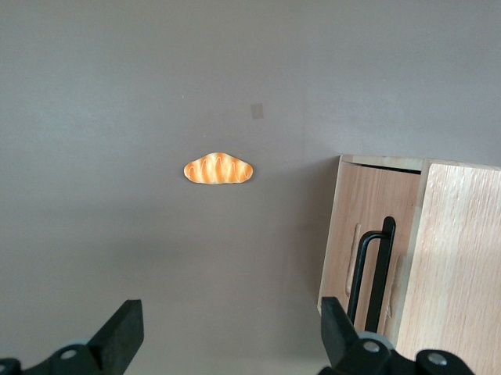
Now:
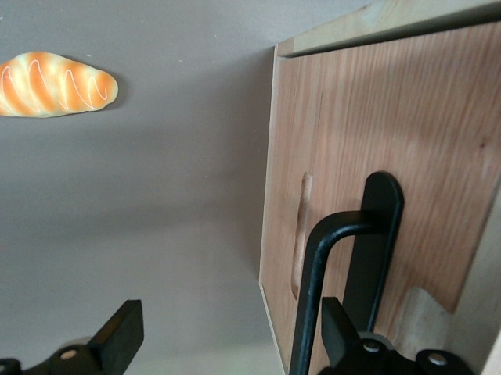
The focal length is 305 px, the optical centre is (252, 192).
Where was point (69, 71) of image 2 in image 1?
[233, 163]
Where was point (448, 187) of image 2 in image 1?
[406, 218]
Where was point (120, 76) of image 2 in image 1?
[254, 166]
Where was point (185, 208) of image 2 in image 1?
[276, 246]
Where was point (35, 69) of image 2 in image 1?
[218, 161]
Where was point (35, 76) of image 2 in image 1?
[218, 165]
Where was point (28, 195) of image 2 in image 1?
[189, 226]
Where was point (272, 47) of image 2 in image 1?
[339, 156]
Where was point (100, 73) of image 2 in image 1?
[246, 164]
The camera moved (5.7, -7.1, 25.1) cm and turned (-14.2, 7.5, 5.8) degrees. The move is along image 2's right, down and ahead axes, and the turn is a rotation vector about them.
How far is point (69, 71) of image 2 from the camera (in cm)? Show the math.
Same point in image 1: (233, 163)
Lens distortion: small
Corrected for the turn = (233, 163) rotated by (14.2, -7.5, -5.8) degrees = (183, 86)
Parallax in x = 183 - 69 = 114 px
Pixels from centre = 183 - 252 = -69 px
Depth = (focal length * move right - pixels from centre * move ahead) / parallax = (305 * 5.7 - (-69) * 25.1) / 114 = (1738.5 - (-1731.9)) / 114 = 3470.4 / 114 = 30.4 cm
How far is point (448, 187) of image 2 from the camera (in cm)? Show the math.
Same point in image 1: (406, 218)
Lens distortion: small
Corrected for the turn = (406, 218) rotated by (14.2, -7.5, -5.8) degrees = (359, 129)
Parallax in x = 359 - 448 = -89 px
Pixels from centre = 359 - 252 = 107 px
Depth = (focal length * move right - pixels from centre * move ahead) / parallax = (305 * 5.7 - 107 * 25.1) / (-89) = (1738.5 - 2685.7) / (-89) = -947.2 / (-89) = 10.6 cm
